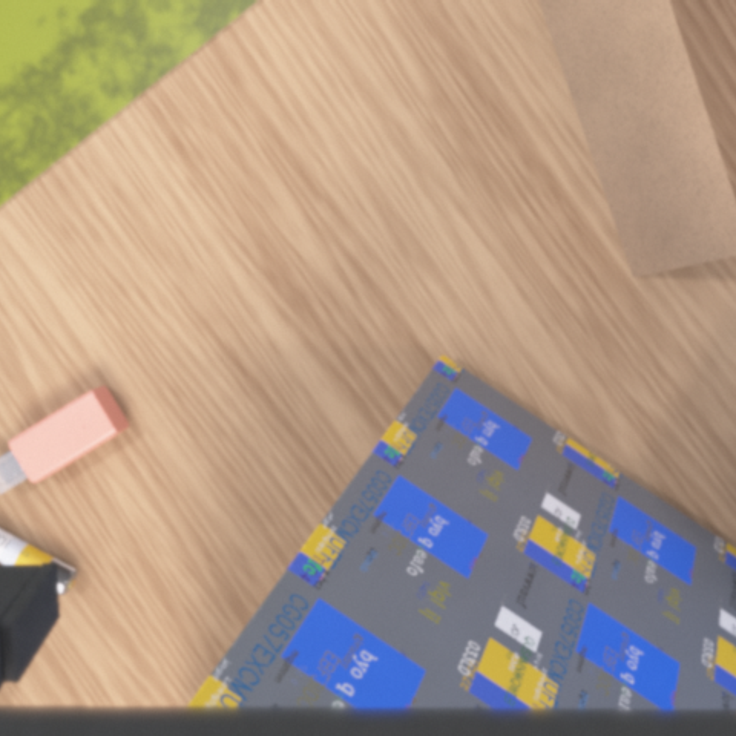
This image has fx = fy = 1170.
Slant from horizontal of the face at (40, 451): 0 deg
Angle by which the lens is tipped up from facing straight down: 13 deg
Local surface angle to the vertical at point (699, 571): 17 deg
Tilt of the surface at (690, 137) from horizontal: 60 deg
